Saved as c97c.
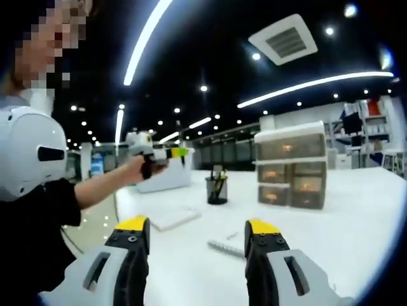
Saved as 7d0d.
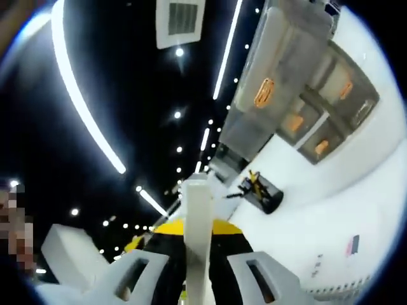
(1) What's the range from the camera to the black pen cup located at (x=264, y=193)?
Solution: I'd say 0.31 m.
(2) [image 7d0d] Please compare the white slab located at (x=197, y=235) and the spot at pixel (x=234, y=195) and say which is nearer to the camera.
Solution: The white slab located at (x=197, y=235).
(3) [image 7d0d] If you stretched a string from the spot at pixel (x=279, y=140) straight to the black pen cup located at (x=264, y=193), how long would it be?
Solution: Around 0.61 m.
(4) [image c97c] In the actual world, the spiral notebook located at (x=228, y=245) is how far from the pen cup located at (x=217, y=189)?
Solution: 0.28 m or so.
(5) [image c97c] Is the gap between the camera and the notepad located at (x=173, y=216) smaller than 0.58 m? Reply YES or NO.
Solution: YES.
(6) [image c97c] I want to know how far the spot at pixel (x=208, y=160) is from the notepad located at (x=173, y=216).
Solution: Best guess: 5.74 m.
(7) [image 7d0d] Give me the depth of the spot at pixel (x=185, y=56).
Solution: About 2.24 m.
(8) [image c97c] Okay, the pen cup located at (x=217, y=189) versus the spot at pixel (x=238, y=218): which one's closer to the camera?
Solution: The spot at pixel (x=238, y=218), I think.
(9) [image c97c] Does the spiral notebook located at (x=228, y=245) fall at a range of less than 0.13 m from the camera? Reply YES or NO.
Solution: NO.
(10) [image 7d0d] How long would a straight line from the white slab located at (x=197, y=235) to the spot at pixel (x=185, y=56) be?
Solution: approx 3.07 m
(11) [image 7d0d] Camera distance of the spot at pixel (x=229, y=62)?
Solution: Approximately 3.48 m.
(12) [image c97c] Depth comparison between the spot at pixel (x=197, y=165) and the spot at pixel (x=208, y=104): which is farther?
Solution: Farther: the spot at pixel (x=197, y=165)
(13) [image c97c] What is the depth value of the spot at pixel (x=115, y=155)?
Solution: About 5.15 m.
